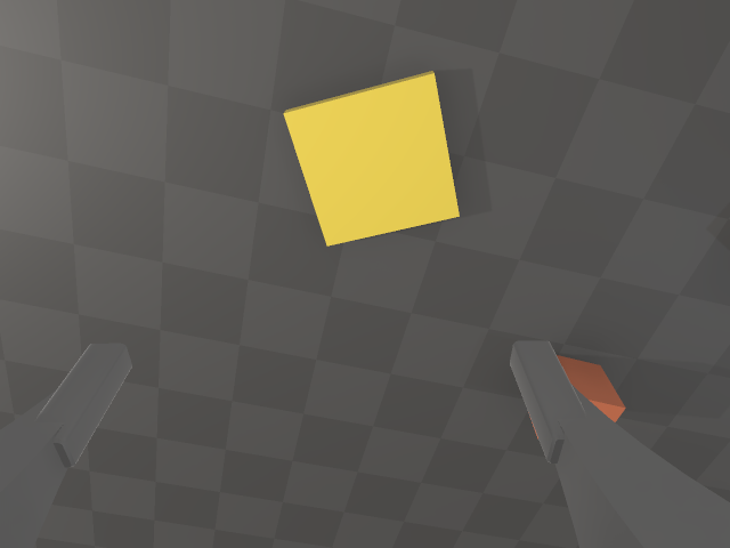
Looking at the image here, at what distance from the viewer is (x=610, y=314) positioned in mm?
340

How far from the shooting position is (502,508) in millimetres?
447

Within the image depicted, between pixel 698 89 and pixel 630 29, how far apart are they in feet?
0.173

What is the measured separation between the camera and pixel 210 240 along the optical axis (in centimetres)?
31.7

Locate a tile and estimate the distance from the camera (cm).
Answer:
(375, 159), 28.0 cm

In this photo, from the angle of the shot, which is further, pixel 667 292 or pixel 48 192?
pixel 667 292

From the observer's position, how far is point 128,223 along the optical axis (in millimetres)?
312

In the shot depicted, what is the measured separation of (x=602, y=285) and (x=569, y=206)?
0.065 meters

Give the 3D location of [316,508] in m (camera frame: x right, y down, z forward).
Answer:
(-0.044, 0.212, 0.451)

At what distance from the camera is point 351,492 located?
0.439 m

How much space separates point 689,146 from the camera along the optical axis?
0.927 feet

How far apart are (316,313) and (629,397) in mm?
245

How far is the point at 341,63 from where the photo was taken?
0.865 ft

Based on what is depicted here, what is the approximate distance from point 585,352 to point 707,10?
217mm

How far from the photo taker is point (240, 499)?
0.447 m

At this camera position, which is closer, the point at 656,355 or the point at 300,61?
the point at 300,61

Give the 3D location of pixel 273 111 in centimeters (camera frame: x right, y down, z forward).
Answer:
(-5.1, -9.0, 27.7)

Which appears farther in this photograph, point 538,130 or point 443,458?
point 443,458
